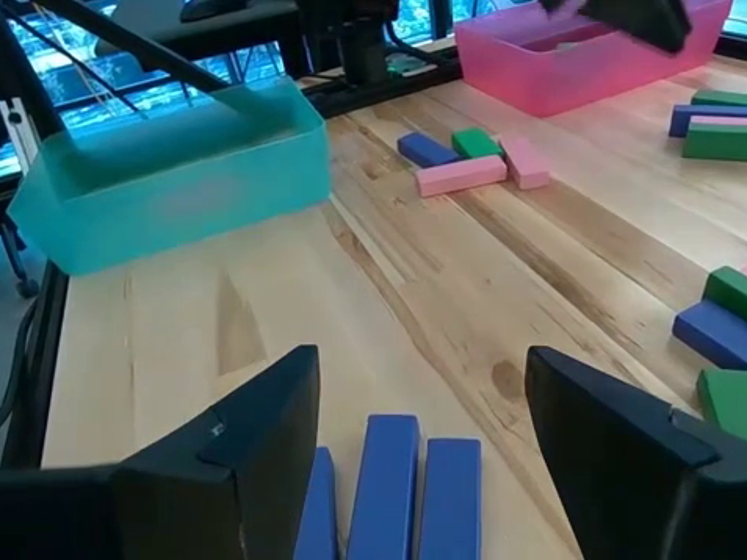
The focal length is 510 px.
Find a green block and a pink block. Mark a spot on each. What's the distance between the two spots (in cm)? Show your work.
Green block: pixel (733, 291), depth ≈ 26.8 cm
Pink block: pixel (476, 171), depth ≈ 43.0 cm
Difference in the image plane ≈ 14.6 cm
Depth difference = 43.0 − 26.8 = 16.2 cm
Distance = √(difference in the image plane² + depth difference²) = √(14.6² + 16.2²) = 21.8 cm
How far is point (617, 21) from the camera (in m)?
0.357
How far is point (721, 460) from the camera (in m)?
0.061
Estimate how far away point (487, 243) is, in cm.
37.2
